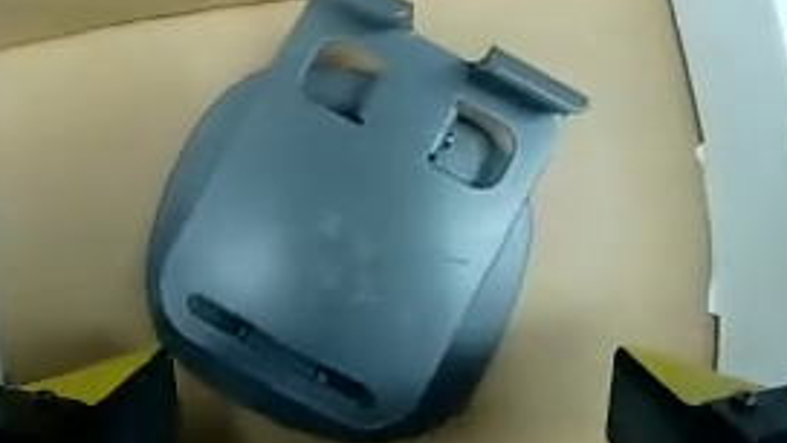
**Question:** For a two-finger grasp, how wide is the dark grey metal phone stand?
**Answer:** 84 mm

